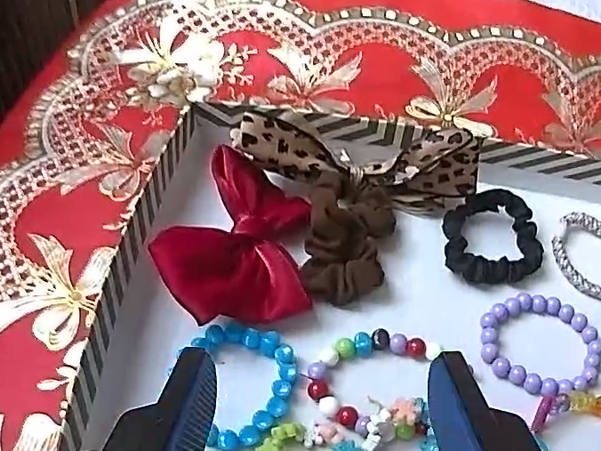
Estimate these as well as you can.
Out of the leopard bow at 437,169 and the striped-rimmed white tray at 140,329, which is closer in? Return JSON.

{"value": "striped-rimmed white tray"}

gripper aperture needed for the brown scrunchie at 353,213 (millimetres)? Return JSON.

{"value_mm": 37}

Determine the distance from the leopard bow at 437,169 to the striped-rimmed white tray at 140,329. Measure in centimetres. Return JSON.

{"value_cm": 18.5}

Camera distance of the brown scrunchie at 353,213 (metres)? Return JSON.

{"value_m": 0.287}

